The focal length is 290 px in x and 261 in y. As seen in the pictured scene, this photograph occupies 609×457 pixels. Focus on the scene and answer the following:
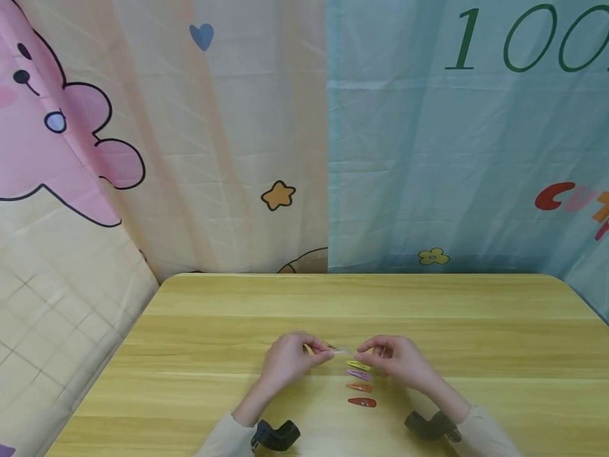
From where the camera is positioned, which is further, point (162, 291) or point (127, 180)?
point (162, 291)

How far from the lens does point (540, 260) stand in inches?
31.24

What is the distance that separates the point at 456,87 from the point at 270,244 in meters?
0.555

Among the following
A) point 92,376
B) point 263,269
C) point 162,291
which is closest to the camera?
point 92,376

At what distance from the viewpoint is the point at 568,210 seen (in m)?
0.687

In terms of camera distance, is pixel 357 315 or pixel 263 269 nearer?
pixel 357 315

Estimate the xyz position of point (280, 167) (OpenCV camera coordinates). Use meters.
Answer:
(-0.053, -0.149, 0.650)

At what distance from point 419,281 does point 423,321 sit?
13.2cm

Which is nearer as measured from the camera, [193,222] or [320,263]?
[193,222]

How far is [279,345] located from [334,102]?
1.550ft

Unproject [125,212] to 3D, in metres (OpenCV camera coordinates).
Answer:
(-0.429, -0.042, 0.730)

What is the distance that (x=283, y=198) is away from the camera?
27.49 inches

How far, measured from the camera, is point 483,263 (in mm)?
805

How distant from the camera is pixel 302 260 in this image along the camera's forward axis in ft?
2.737

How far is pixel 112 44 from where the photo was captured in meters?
0.508

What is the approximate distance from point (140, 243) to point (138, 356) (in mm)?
315

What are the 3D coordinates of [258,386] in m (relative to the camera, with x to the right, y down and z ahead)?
(-0.064, 0.246, 0.419)

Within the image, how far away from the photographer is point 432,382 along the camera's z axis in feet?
1.321

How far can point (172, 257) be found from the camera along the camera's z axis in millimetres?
800

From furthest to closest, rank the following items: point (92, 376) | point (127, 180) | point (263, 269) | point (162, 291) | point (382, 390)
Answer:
1. point (263, 269)
2. point (162, 291)
3. point (127, 180)
4. point (92, 376)
5. point (382, 390)

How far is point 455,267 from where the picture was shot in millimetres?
823

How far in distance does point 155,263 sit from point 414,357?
699mm

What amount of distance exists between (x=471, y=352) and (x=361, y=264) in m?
0.340
